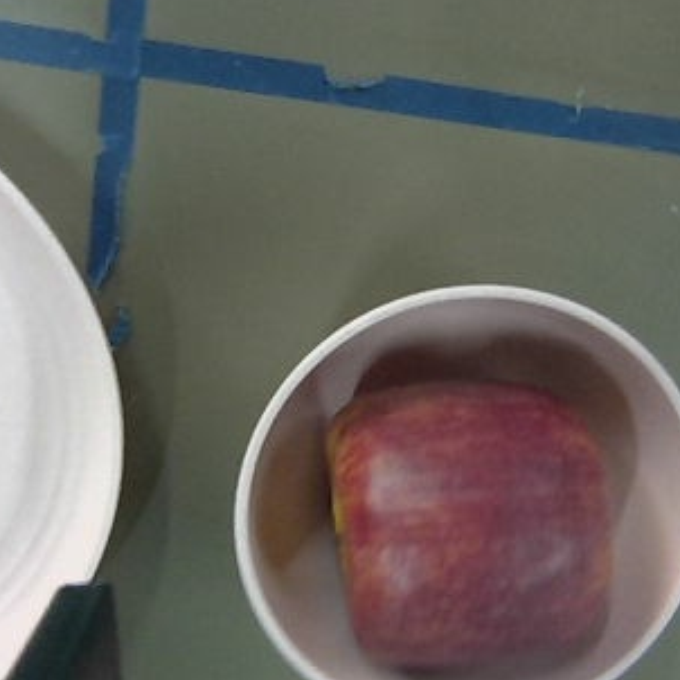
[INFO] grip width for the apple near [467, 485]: 6.5 centimetres
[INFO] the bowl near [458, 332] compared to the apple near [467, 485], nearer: the apple
